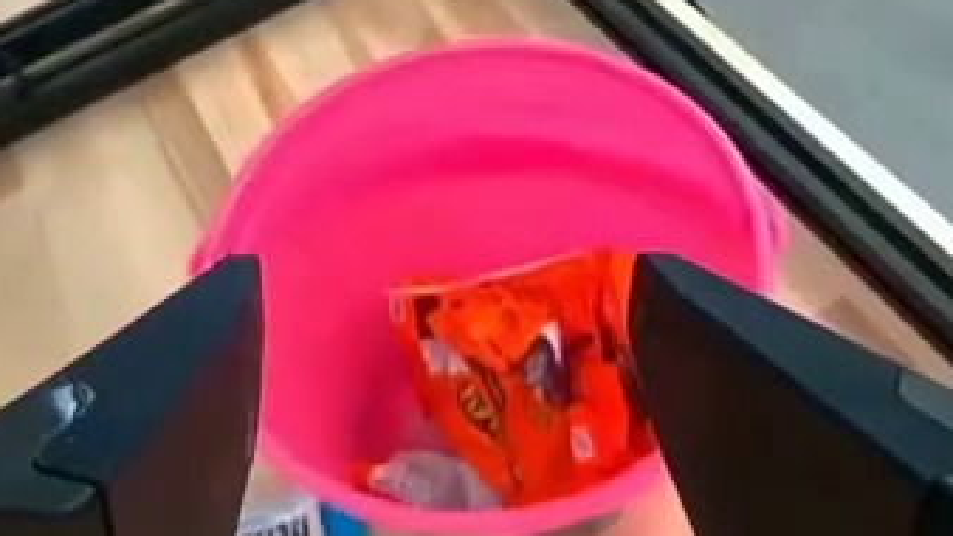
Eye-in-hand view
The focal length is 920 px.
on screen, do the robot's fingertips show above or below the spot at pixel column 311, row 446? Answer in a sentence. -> In the picture, the robot's fingertips are above the spot at pixel column 311, row 446.
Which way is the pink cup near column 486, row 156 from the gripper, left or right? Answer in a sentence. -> In this image, the pink cup near column 486, row 156 sits on the gripper's right.
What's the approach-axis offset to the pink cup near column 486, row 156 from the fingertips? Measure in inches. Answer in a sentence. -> Looking down the gripper's axis, the fingertips are behind the pink cup near column 486, row 156 by 7.7 in.
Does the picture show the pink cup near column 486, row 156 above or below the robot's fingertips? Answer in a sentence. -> The pink cup near column 486, row 156 appears above the robot's fingertips in the picture.
